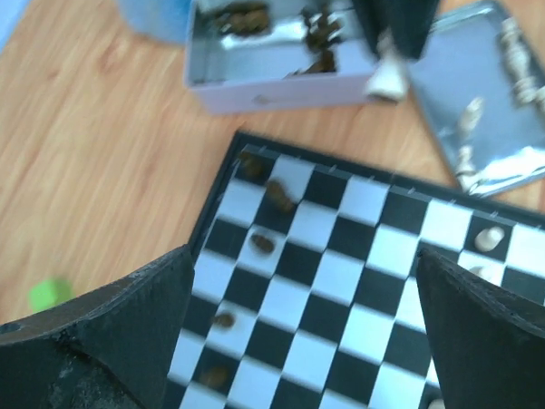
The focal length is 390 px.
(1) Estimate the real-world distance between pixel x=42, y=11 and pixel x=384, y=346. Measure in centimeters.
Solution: Around 57.0 cm.
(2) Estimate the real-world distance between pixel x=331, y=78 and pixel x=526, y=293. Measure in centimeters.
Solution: Around 24.3 cm.
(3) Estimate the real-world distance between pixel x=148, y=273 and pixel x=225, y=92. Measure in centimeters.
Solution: Around 30.0 cm.
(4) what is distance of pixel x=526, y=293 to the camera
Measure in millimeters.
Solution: It's about 290 mm away.
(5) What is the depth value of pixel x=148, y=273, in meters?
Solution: Around 0.114 m.
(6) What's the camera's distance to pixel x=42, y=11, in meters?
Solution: Estimated at 0.528 m.
